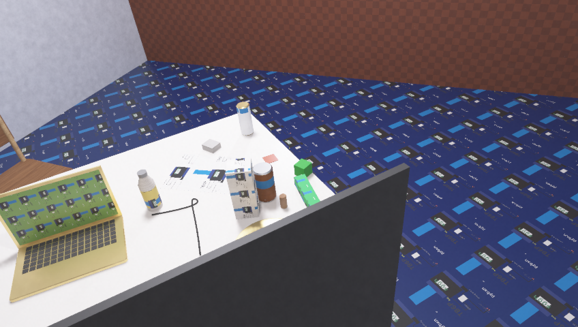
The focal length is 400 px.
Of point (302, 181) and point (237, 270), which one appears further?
point (302, 181)

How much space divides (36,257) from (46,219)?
11.7 centimetres

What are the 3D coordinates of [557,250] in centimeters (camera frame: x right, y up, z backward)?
(140.3, -45.5, -206.9)

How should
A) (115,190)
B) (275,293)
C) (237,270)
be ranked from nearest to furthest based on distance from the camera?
(237,270)
(275,293)
(115,190)

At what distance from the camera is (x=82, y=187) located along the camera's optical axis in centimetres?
121.3

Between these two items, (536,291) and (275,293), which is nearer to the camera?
(275,293)

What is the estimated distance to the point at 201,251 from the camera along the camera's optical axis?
1163 millimetres

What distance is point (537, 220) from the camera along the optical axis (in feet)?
7.362

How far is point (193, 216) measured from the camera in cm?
128.3

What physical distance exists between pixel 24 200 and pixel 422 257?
1.808 metres

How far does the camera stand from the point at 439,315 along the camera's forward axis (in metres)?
1.836

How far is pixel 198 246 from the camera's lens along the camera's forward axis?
117.0 cm

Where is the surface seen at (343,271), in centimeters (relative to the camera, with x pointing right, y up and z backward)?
(13.9, -27.4, -100.4)

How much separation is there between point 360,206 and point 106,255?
0.769 metres

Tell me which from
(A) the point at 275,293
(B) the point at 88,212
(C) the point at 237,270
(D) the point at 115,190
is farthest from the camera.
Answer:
(D) the point at 115,190

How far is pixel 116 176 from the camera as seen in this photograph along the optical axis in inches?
58.96

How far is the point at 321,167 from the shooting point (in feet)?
9.208

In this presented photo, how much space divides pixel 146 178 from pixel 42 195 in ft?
0.975

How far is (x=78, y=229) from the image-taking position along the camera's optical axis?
1.264 m

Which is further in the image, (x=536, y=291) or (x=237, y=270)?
(x=536, y=291)

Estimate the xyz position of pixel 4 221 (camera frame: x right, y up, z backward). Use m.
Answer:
(-0.842, -0.172, -1.170)

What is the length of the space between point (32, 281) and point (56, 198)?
0.242 metres

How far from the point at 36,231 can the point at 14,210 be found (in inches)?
3.68
